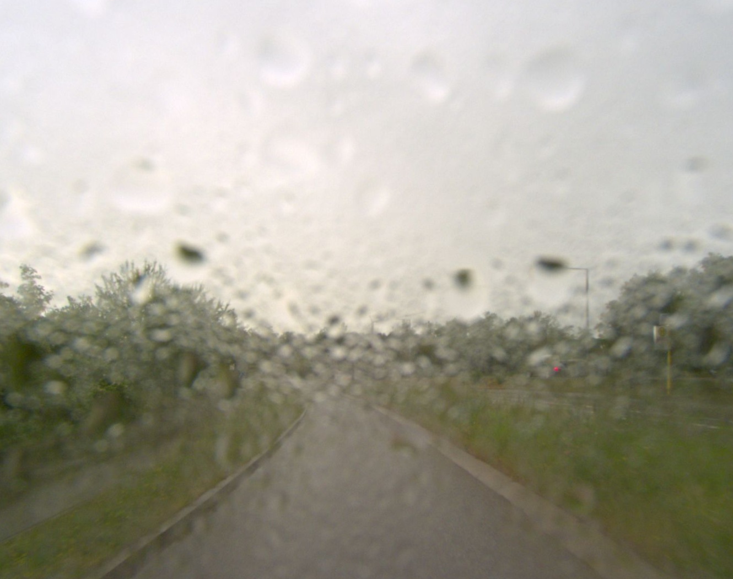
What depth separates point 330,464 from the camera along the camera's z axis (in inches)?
387

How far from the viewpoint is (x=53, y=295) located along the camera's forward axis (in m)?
24.4

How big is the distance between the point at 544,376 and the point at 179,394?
113 feet

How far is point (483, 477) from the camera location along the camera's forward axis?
7.45 metres

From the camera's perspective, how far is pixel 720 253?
84.4 feet

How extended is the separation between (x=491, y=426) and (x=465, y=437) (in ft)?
2.59

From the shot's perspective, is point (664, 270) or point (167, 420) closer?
point (167, 420)

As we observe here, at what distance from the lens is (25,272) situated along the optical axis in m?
23.2

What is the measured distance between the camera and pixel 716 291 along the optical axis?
72.7 ft

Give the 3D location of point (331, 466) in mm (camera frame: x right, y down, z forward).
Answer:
(-698, 3505, 9495)

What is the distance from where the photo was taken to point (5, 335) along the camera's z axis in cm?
1202

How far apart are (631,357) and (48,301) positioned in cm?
3133

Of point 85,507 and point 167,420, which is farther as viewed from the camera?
point 167,420

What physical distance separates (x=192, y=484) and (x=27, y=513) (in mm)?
2043

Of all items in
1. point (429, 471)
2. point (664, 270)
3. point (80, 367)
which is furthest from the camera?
point (664, 270)

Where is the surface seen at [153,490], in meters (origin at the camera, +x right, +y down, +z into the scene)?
(-2.97, 2.78, 6.58)

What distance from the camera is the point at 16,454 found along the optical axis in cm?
995

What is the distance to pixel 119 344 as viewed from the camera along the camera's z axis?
23148 mm

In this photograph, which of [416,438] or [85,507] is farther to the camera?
[416,438]

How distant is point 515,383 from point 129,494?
40.4 metres

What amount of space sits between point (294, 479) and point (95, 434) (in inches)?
321

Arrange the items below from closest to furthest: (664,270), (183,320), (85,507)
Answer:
(85,507) → (183,320) → (664,270)

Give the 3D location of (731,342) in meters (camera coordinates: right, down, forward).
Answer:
(16.34, 2.46, 22.46)
